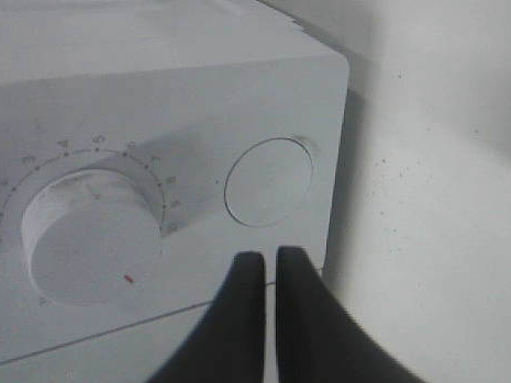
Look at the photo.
1. How far should the jaws open to grab the round button at pixel 268,181?
About 3.4 centimeters
